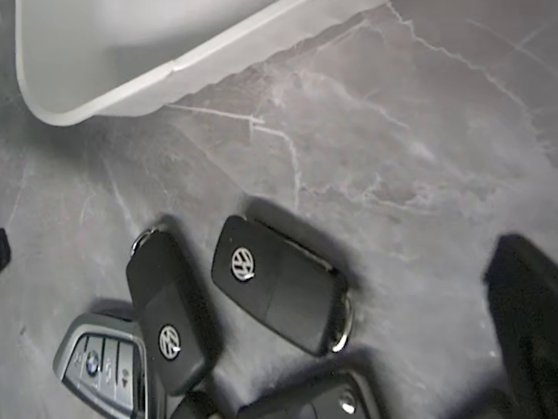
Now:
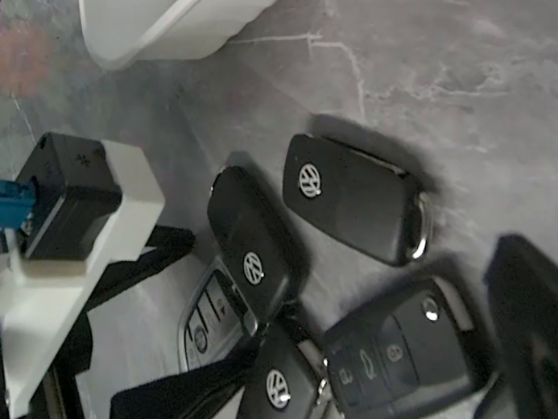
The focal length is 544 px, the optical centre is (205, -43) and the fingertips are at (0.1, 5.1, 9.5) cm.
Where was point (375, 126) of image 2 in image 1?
[307, 217]
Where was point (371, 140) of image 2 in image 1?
[302, 231]
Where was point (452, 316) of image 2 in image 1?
[366, 409]
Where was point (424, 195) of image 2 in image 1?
[350, 293]
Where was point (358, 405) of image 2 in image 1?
out of view
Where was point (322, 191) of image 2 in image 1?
[254, 276]
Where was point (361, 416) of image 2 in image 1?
out of view
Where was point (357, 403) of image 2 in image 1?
out of view
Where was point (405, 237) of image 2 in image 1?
[329, 331]
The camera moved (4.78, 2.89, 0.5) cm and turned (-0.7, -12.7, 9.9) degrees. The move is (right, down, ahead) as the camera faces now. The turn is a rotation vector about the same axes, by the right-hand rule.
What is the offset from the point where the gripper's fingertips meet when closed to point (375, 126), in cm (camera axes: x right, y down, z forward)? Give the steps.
Same point in image 1: (307, 217)
Lens distortion: small
Corrected for the turn = (307, 217) rotated by (0.7, 12.7, -9.9) degrees = (485, 195)
Shift in x = 485 - 375 = 110 px
Pixels from centre = 485 - 205 = 280 px
Depth = (focal length * move right - pixels from centre * move ahead) / shift = (544 * 4.78 - 280 * 0.5) / 110 = (2600.32 - 140) / 110 = 2460.32 / 110 = 22.4 cm
Right of the camera ≈ 7.0 cm
Down from the camera ≈ 6.5 cm
Offset = (right, down, depth) - fingertips = (7.0, 6.5, 22.4) - (0.1, 5.1, 9.5) = (6.9, 1.4, 12.9) cm
Between the fingers? no
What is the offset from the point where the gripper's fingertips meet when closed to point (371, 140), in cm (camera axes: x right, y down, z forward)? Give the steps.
Same point in image 1: (302, 231)
Lens distortion: small
Corrected for the turn = (302, 231) rotated by (0.7, 12.7, -9.9) degrees = (482, 211)
Shift in x = 482 - 371 = 111 px
Pixels from centre = 482 - 205 = 277 px
Depth = (focal length * move right - pixels from centre * move ahead) / shift = (544 * 4.78 - 277 * 0.5) / 111 = (2600.32 - 138.5) / 111 = 2461.82 / 111 = 22.2 cm
Right of the camera ≈ 6.8 cm
Down from the camera ≈ 7.0 cm
Offset = (right, down, depth) - fingertips = (6.8, 7.0, 22.2) - (0.1, 5.1, 9.5) = (6.7, 1.9, 12.7) cm
Between the fingers? no
